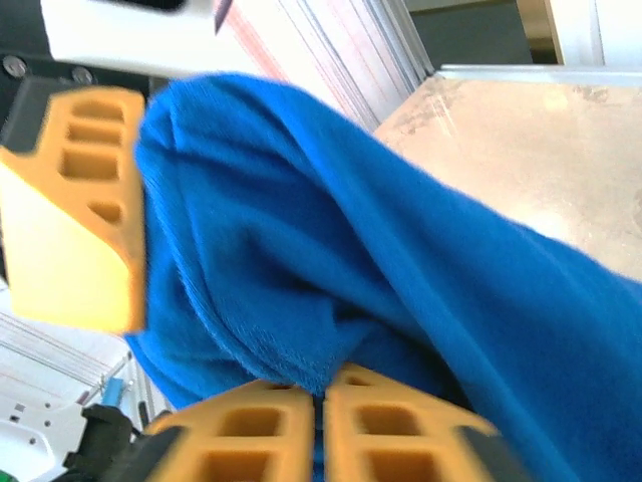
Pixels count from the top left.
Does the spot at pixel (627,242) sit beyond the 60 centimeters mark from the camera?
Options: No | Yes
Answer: No
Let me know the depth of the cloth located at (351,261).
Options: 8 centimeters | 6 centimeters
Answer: 8 centimeters
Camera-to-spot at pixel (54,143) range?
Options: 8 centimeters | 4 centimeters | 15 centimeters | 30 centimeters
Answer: 8 centimeters
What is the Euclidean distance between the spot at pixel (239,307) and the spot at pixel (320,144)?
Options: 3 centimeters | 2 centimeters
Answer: 3 centimeters
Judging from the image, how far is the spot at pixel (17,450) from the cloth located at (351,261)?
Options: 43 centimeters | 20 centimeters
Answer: 43 centimeters
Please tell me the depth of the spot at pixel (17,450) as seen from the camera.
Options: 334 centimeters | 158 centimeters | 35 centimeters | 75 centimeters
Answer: 35 centimeters
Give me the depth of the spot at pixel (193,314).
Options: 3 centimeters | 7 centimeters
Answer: 7 centimeters
